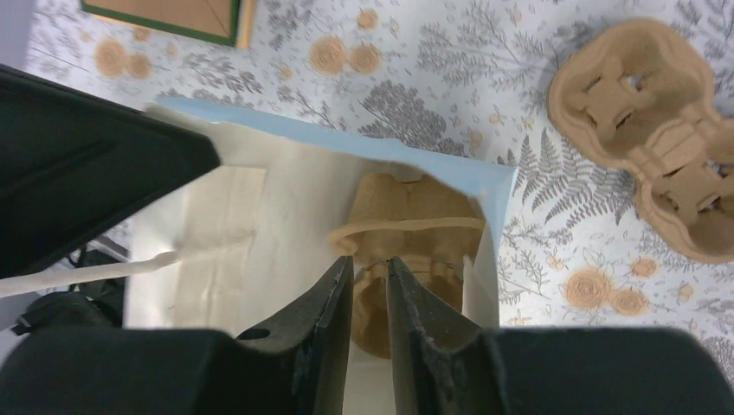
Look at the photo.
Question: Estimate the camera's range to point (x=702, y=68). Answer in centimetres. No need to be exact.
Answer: around 29 centimetres

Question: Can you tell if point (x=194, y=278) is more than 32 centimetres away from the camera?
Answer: no

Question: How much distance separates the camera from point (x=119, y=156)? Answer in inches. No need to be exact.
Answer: around 5 inches

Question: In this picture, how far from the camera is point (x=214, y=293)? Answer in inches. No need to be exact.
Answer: around 7 inches

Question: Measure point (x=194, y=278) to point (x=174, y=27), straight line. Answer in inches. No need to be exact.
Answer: around 15 inches

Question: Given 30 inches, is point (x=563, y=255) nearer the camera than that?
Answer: yes

